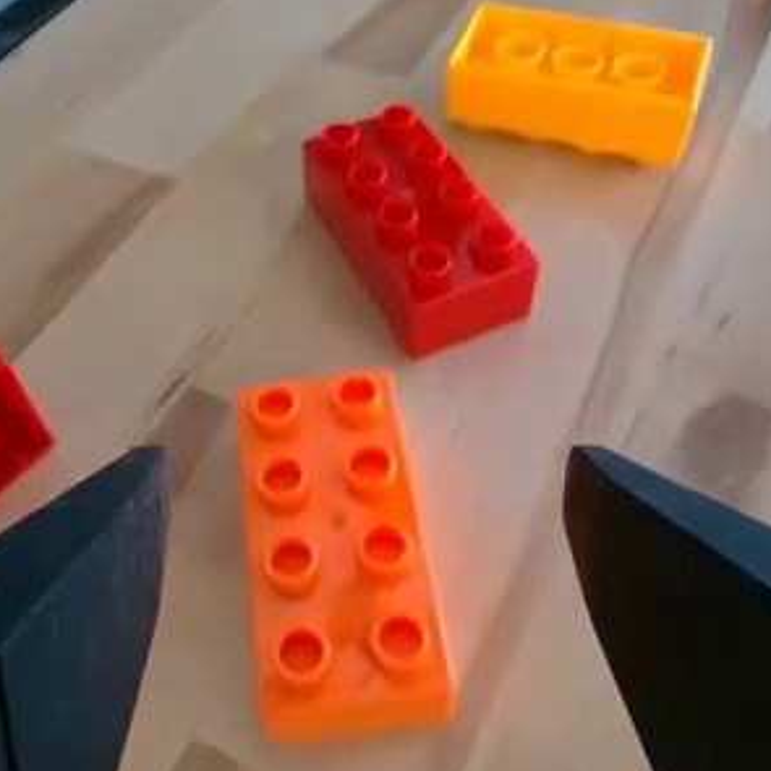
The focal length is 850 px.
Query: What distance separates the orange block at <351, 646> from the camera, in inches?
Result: 5.5 inches
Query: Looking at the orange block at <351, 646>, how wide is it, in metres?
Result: 0.031 metres
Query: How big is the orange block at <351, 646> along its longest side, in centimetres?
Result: 6.6 centimetres
